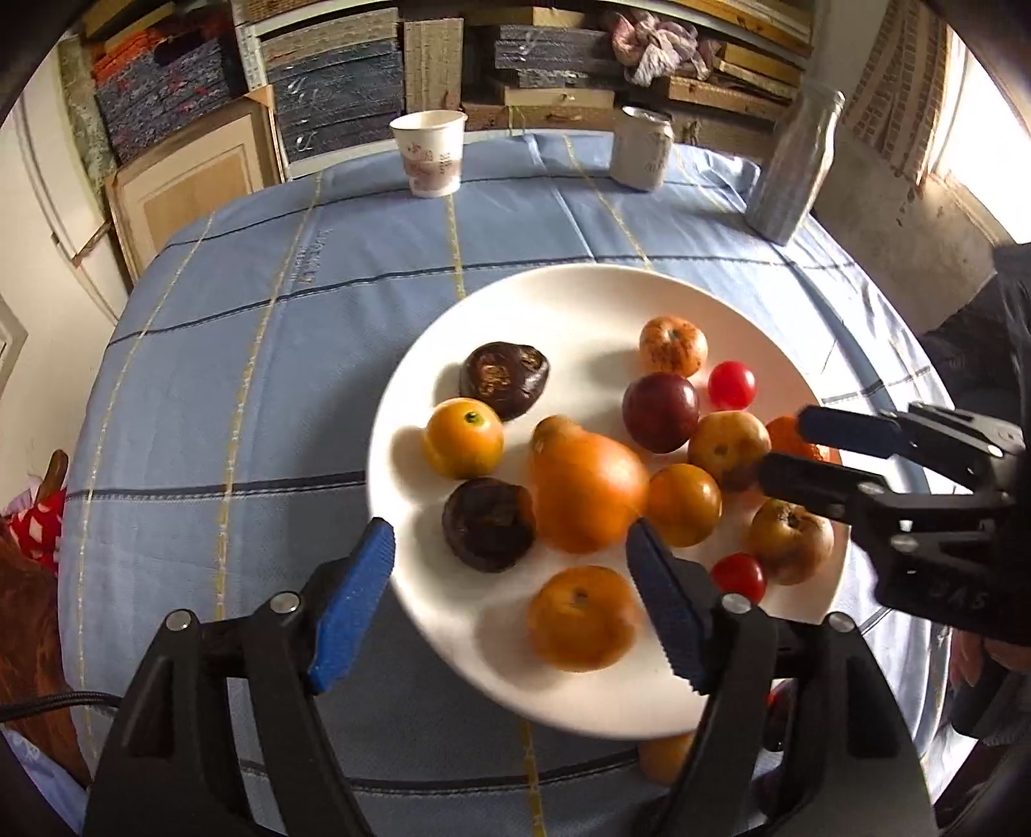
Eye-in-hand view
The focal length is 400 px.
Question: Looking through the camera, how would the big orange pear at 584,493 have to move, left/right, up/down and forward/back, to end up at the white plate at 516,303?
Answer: left 24 mm, up 97 mm, forward 77 mm

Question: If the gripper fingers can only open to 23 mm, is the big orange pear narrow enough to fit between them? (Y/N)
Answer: N

